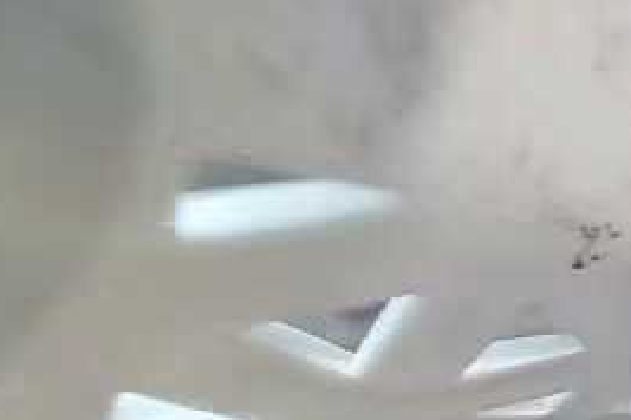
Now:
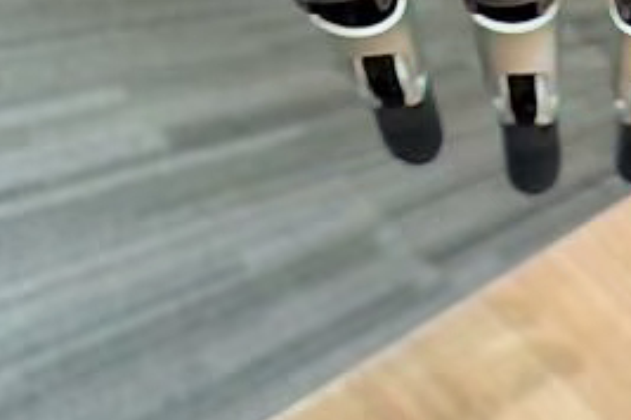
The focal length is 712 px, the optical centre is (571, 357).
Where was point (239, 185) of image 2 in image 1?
hidden
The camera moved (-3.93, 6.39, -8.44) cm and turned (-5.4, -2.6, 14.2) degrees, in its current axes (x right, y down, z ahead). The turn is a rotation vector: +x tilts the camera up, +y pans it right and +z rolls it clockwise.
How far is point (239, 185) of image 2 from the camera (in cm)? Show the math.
In image 1: hidden, so can't triangulate
Depth by eye ≈ 71.3 cm
